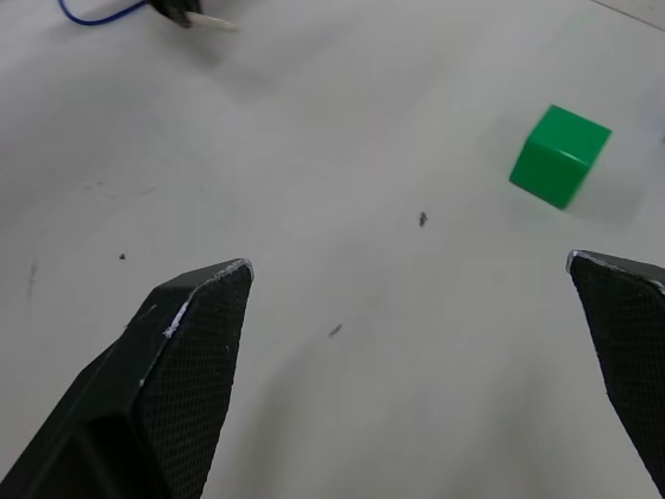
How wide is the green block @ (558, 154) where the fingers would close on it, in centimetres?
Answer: 2.9 cm
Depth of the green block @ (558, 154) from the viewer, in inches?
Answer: 7.8 in
